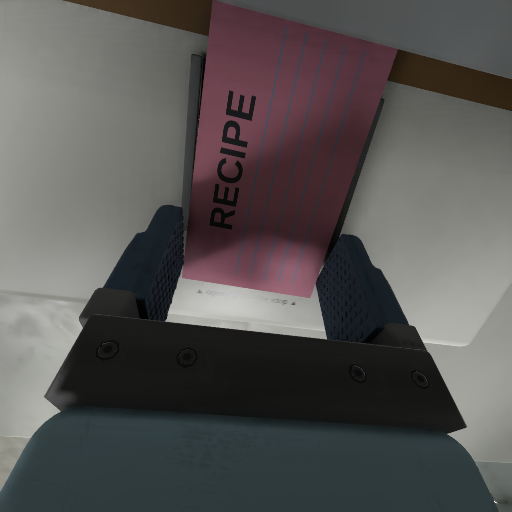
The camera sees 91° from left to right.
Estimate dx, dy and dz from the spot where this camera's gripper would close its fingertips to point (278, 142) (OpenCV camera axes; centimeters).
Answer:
(0.9, -4.8, -1.7)

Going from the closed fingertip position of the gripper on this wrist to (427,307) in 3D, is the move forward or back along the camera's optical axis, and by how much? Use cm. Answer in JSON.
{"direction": "forward", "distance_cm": 4.1}

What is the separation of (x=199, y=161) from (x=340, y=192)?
70 millimetres

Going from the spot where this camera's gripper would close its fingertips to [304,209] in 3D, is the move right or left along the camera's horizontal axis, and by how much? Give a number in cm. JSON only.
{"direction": "right", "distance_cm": 2.4}

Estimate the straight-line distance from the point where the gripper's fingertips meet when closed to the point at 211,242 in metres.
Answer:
0.025

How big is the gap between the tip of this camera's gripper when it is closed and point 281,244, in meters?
0.014

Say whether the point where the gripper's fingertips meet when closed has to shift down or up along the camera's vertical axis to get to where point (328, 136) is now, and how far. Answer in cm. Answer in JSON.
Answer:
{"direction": "up", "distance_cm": 5.1}

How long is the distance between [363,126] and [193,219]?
9.1 cm

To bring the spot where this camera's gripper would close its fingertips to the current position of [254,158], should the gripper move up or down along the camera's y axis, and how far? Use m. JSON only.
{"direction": "up", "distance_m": 0.042}

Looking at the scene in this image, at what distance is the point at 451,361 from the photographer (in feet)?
0.922

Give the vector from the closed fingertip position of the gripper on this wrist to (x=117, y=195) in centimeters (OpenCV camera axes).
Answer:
(-7.4, -2.8, 0.1)

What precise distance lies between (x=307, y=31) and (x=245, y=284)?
11.8 centimetres

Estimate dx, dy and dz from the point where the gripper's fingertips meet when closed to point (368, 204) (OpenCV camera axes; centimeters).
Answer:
(6.3, -2.5, 1.0)

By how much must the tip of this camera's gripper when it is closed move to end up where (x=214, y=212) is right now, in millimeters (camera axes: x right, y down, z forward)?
(-22, -18, -5)

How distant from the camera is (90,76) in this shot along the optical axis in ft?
0.363

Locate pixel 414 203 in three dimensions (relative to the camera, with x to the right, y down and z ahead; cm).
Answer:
(9.0, -3.0, 14.2)

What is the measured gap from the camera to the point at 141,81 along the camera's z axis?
0.112m

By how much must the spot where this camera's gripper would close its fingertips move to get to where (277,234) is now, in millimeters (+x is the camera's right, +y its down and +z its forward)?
(11, -8, 1)

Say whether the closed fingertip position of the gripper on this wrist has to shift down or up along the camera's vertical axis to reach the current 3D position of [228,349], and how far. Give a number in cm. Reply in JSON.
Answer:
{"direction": "down", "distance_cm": 2.7}

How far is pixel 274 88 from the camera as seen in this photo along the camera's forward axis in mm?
106
